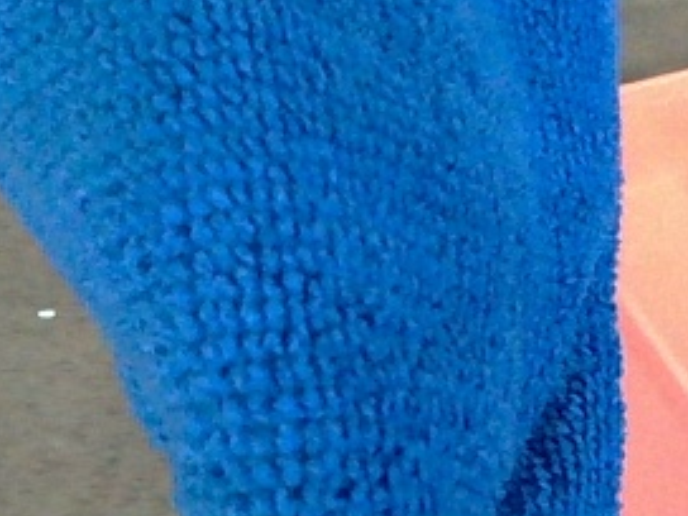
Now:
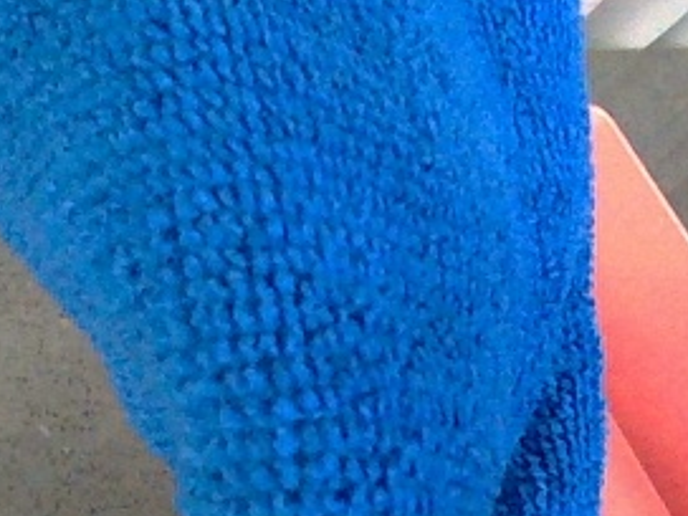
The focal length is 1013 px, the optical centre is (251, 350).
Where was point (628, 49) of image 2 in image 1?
out of view
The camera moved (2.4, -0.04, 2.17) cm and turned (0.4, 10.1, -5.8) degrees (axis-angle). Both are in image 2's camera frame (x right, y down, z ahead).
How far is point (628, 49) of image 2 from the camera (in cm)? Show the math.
Same point in image 1: out of view, so can't triangulate
Estimated depth ≈ 90.6 cm
